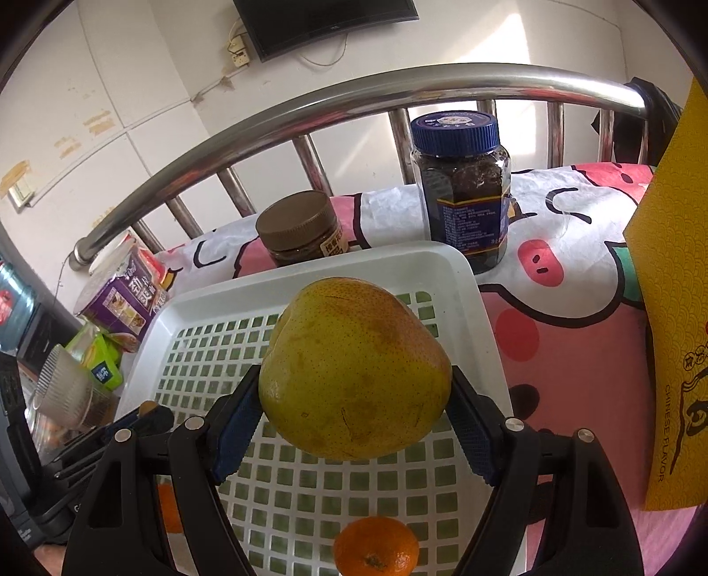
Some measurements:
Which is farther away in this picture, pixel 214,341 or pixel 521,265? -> pixel 214,341
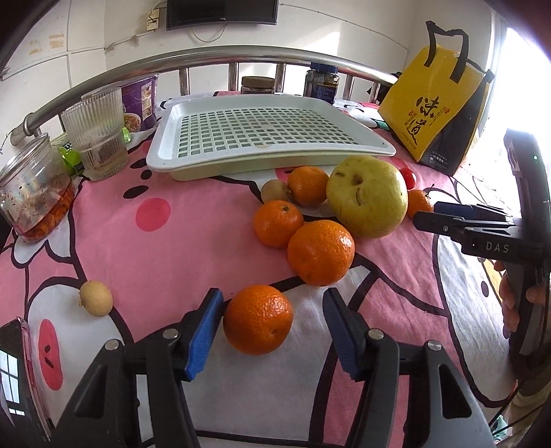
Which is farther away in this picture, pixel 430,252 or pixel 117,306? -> pixel 430,252
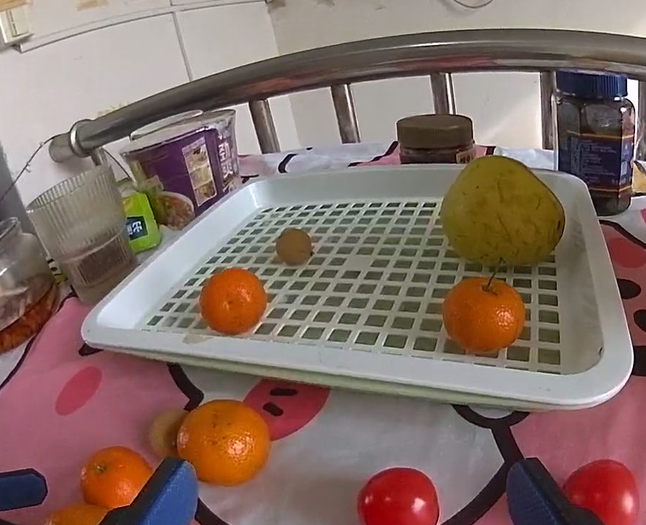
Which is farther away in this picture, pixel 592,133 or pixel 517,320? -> pixel 592,133
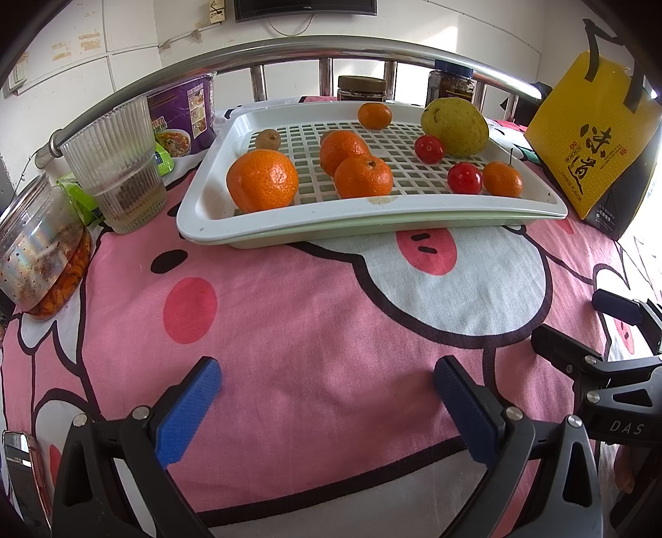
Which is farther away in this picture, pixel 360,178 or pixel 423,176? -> pixel 423,176
